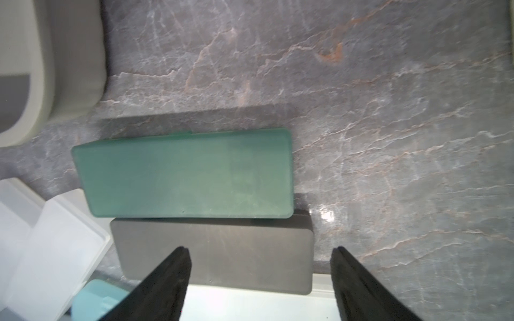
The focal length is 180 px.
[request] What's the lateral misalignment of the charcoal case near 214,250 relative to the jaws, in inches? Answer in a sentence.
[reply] Measured left/right from the fingertips, the charcoal case near 214,250 sits 1.6 inches to the left.
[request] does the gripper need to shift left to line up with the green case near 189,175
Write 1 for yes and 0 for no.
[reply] 1
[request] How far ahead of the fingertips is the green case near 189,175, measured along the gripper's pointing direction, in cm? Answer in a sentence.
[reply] In the pointing direction, the distance still to close between the jaws and the green case near 189,175 is 6.3 centimetres.
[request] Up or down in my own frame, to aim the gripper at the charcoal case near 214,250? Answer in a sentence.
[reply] To aim directly at the charcoal case near 214,250, the end effector must shift, in its own frame, down.
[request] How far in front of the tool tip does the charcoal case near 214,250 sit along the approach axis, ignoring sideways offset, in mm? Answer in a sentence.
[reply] Projected onto the approach axis, the distance from the fingertips to the charcoal case near 214,250 comes to 48 millimetres.
